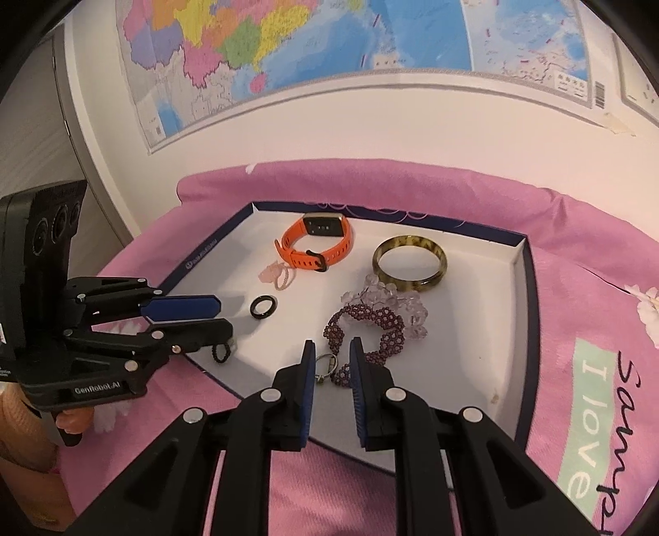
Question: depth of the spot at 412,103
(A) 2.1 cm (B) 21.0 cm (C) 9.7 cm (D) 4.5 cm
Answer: B

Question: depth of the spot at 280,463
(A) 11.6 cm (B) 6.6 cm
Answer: A

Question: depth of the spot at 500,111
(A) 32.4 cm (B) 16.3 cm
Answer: B

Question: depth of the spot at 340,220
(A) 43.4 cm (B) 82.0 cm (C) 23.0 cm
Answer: C

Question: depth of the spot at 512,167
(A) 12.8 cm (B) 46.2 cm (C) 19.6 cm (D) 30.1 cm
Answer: C

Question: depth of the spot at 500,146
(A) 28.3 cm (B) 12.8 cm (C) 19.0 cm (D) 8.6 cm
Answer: C

